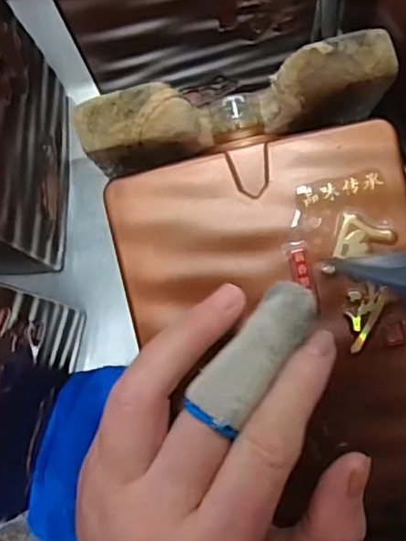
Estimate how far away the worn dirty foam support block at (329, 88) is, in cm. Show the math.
Opposite edges: (260, 96), (398, 70)
Real size ≈ 5.4 cm
Size in the image = √((398 - 260)² + (96 - 70)²) = 140 px
Focal length ≈ 580 px
Distance from the camera = focal length · real size / size in the image = 580 · 5.4 / 140 = 22.4 cm
